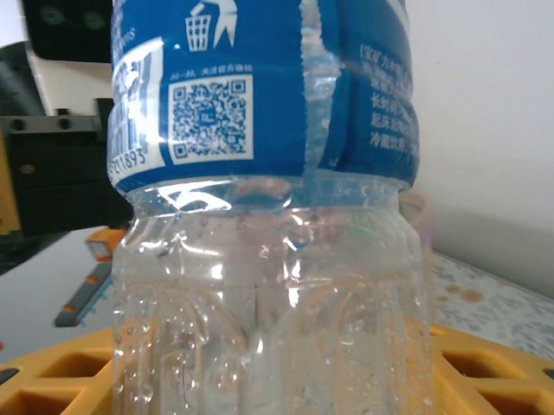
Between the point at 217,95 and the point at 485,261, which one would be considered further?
the point at 485,261

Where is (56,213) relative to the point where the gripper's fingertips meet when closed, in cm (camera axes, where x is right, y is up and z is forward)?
(-11.1, 3.1, 7.5)

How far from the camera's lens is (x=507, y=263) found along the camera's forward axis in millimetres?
723

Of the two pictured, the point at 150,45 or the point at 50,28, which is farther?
the point at 50,28

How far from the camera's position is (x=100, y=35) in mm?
175

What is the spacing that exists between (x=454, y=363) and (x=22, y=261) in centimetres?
30.5

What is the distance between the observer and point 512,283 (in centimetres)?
67.9

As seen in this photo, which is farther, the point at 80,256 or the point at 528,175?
the point at 80,256

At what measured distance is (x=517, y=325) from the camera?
58.9cm

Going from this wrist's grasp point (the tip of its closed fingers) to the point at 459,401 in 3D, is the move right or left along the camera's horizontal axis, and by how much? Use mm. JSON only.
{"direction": "right", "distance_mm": 29}

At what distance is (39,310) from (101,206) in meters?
0.636

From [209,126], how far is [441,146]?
31.88 inches

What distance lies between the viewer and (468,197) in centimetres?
75.3

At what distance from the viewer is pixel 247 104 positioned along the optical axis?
6.0cm

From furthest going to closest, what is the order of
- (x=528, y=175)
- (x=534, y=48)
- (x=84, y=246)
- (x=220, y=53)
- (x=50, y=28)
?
1. (x=84, y=246)
2. (x=528, y=175)
3. (x=534, y=48)
4. (x=50, y=28)
5. (x=220, y=53)

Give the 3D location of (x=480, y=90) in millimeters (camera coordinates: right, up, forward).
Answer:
(378, 217, 629)

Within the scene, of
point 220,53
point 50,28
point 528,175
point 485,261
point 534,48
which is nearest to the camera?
point 220,53

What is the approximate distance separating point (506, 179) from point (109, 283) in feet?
2.675

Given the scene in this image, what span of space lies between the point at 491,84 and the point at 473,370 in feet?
2.241

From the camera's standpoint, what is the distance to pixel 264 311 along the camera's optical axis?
0.058 m

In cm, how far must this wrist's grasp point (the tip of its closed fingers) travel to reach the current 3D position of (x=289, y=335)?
3.8

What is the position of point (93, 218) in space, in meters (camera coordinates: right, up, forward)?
(-0.097, -0.006, 0.177)

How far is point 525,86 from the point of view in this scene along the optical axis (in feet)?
1.826

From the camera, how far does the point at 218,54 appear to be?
60 mm

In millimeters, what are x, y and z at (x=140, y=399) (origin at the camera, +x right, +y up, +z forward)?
(-25, -35, 61)

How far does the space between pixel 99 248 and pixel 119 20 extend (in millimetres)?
694

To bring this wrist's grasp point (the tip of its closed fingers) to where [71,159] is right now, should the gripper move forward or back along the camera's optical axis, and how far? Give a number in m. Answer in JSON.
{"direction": "forward", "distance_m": 0.080}
